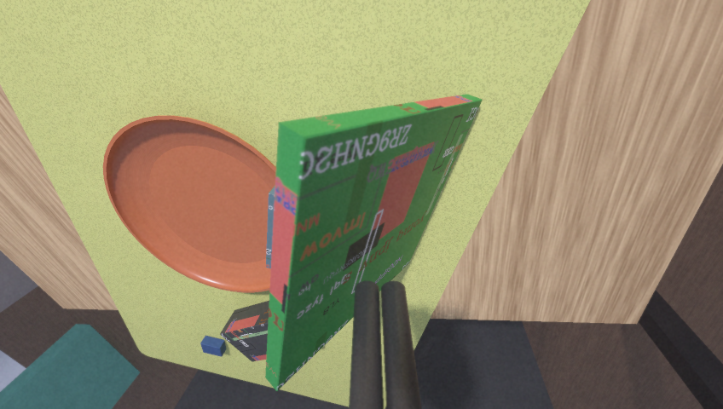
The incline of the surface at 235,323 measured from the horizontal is 90°.
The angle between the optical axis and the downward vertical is 34°.
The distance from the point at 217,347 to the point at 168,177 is 26.9 cm.
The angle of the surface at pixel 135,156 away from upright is 68°.
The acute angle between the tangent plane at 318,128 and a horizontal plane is 90°.
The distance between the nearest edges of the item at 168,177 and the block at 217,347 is 14.4 cm.
